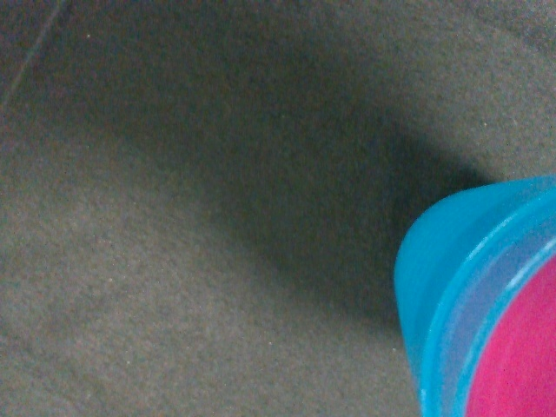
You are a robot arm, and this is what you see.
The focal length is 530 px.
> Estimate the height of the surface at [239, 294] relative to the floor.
0.0 centimeters
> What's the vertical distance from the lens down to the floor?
17.6 centimeters
